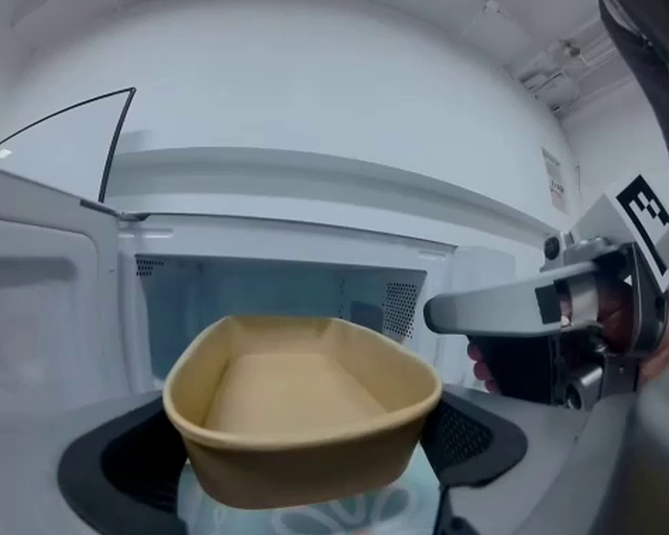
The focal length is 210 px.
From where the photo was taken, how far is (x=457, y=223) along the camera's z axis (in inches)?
47.87

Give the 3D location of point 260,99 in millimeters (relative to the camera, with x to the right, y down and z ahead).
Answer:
(-324, -800, 832)

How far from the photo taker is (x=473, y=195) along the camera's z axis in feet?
3.750

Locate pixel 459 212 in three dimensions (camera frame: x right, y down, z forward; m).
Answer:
(0.769, -0.345, 1.226)

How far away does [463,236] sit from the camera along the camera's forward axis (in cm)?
122.3

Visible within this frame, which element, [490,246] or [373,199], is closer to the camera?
[373,199]

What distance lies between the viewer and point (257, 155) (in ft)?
2.847

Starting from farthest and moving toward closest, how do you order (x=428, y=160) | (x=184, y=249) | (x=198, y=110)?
(x=428, y=160), (x=198, y=110), (x=184, y=249)

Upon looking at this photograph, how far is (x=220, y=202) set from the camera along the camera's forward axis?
89.4 cm

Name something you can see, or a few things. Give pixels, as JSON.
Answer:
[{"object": "oval thin-walled food container", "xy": [301, 400]}]

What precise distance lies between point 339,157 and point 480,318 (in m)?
0.954

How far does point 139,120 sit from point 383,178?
126.2 cm

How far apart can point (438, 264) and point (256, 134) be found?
937mm

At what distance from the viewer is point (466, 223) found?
1.236 meters

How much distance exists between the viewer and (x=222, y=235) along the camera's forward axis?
15.8 centimetres

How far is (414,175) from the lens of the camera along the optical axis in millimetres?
1022

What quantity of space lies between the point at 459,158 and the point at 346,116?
68.0 centimetres

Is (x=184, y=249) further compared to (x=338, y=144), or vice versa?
(x=338, y=144)
